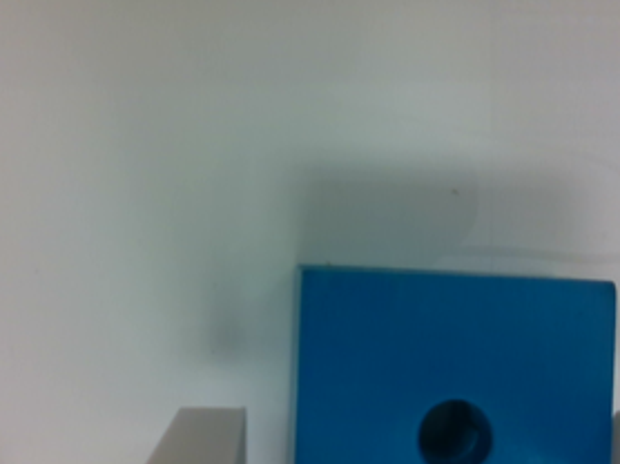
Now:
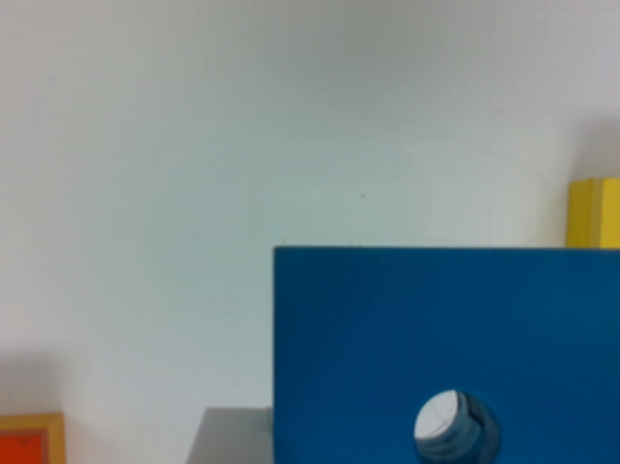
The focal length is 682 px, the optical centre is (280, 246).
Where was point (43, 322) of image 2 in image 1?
out of view
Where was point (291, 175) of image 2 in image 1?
[343, 158]
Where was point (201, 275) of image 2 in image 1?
[200, 316]
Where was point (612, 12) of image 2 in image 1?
out of view
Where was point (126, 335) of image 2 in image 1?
[77, 413]
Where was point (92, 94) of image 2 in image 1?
[27, 25]
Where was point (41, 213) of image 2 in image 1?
out of view
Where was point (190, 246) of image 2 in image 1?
[183, 270]
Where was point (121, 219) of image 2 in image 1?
[72, 226]
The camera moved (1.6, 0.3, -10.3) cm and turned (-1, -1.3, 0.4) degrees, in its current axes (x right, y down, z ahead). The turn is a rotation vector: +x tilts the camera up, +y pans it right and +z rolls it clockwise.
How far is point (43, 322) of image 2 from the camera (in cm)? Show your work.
In image 1: out of view, so can't triangulate
Estimated depth ≈ 27.8 cm
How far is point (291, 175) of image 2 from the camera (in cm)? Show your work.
In image 1: (343, 158)
Lens distortion: small
With the camera's turn undone = (343, 158) rotated by (1, 1.3, -0.4) degrees = (358, 145)
Parallax in x = 358 - 291 = 67 px
Pixels from centre = 358 - 280 = 78 px
Depth = (focal length * move right - pixels from centre * move ahead) / parallax = (682 * 1.6 - 78 * (-10.3)) / 67 = (1091.2 - (-803.4)) / 67 = 1894.6 / 67 = 28.3 cm
